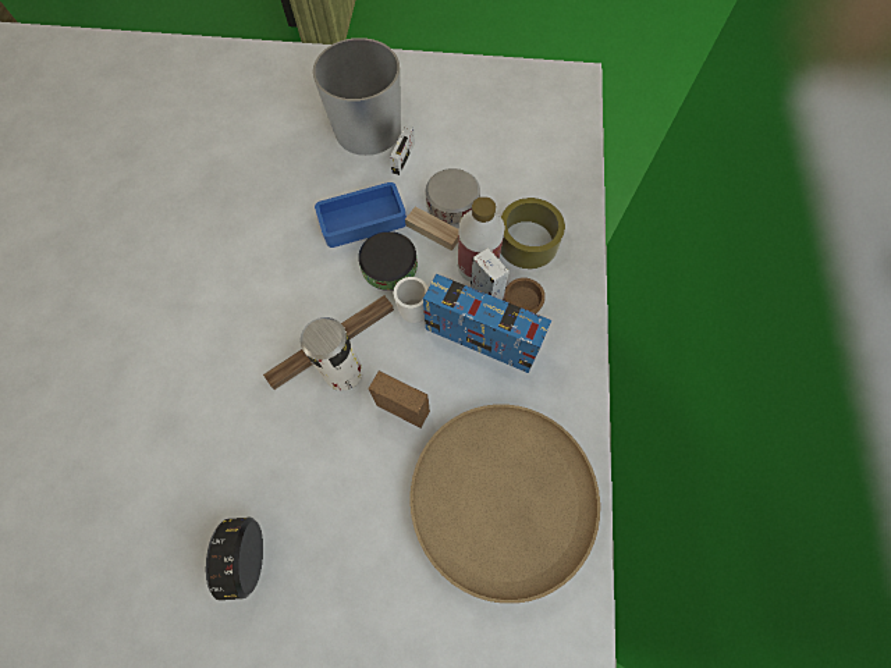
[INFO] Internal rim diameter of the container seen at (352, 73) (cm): 12.3
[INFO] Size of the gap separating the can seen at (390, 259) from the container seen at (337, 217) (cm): 1.8
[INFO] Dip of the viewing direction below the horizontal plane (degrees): 67
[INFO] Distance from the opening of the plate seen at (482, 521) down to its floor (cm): 2.3
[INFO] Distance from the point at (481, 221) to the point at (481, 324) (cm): 13.1
